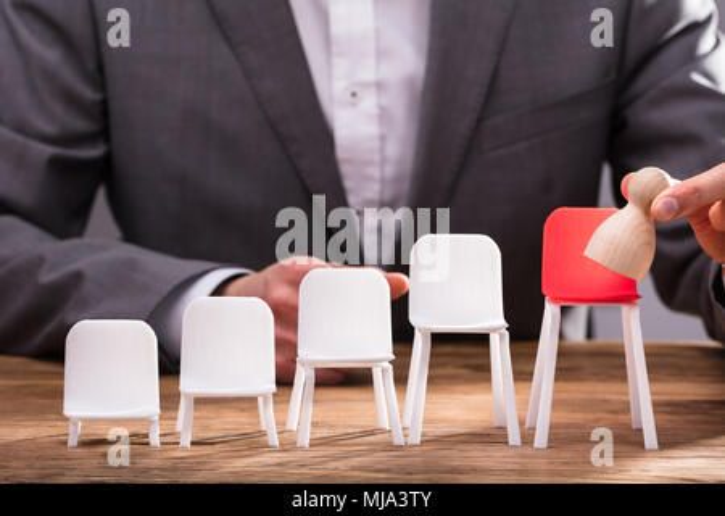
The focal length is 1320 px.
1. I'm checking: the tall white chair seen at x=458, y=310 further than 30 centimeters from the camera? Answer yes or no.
Yes.
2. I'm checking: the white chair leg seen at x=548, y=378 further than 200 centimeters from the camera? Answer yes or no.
No.
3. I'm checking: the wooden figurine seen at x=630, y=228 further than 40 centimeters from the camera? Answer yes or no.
Yes.
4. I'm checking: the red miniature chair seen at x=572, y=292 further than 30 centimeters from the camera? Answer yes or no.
Yes.
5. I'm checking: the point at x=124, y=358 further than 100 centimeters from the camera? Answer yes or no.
No.
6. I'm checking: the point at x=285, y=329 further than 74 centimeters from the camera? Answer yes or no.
Yes.
